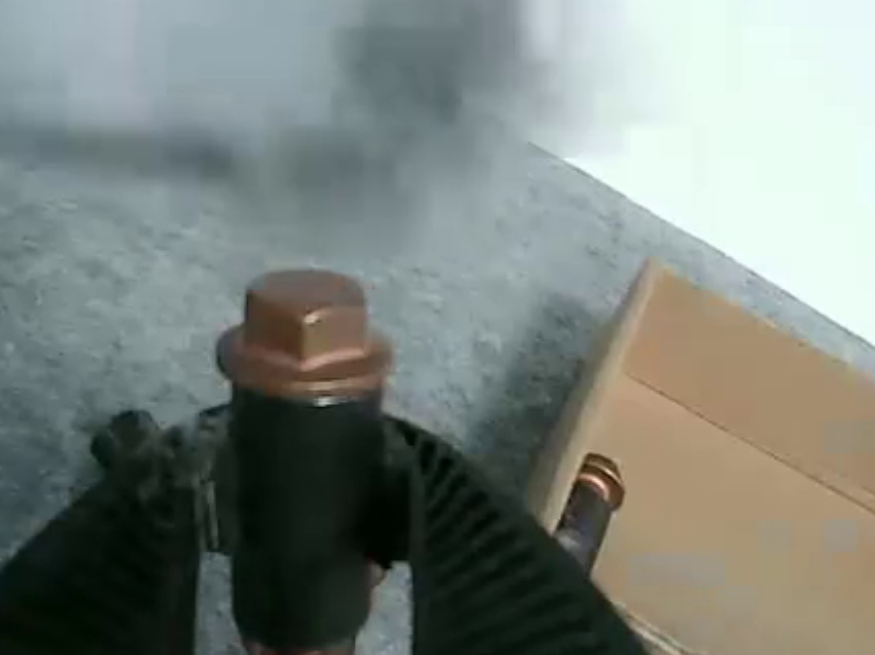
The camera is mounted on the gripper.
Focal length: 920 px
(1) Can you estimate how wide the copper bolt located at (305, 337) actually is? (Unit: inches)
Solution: 0.7 in
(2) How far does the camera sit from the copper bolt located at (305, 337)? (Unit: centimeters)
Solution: 9.7 cm
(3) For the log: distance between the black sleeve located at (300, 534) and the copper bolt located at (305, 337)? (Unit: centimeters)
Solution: 2.5 cm
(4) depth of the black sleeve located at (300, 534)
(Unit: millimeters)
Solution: 105 mm
